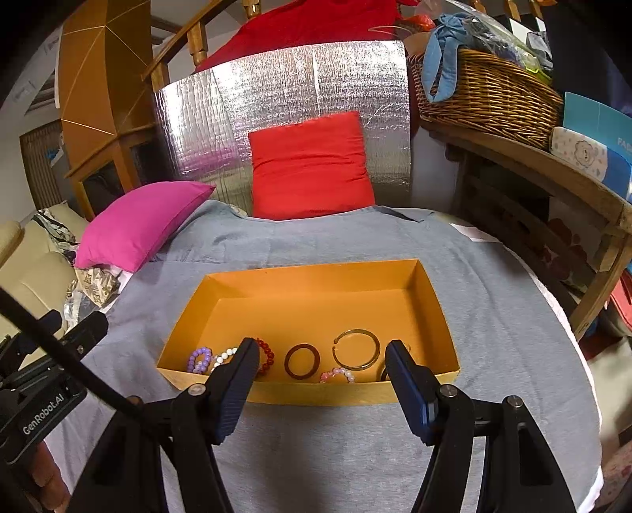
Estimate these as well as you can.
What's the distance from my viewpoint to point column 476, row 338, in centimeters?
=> 29.5 centimeters.
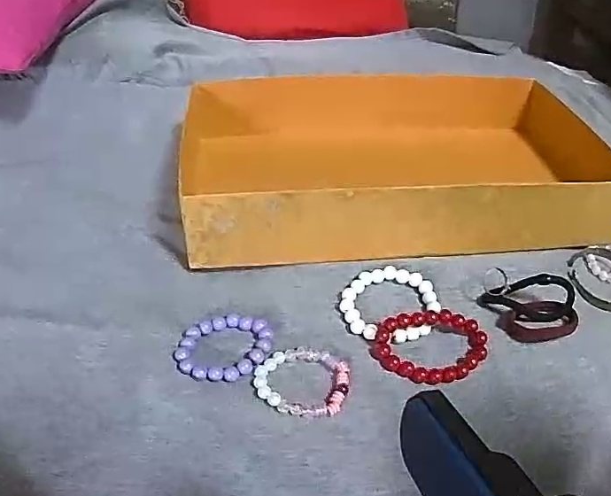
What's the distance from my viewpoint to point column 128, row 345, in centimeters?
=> 32.5 centimeters.
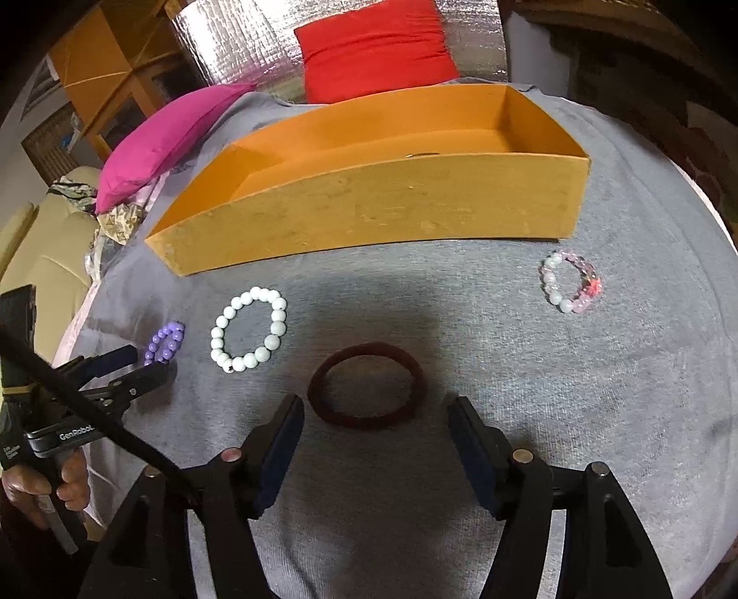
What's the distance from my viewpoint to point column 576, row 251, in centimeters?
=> 15.1 centimeters.
